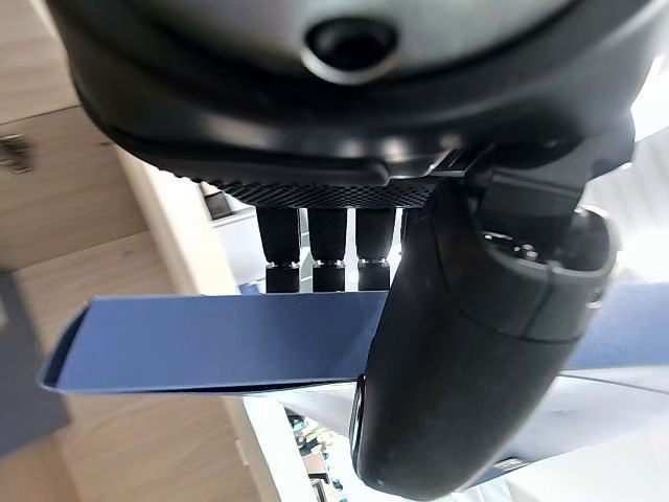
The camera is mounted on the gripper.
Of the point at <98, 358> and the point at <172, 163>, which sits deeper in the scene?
The point at <98, 358>.
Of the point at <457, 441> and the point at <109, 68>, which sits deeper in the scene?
The point at <457, 441>.
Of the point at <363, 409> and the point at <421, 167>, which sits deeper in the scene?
The point at <363, 409>.
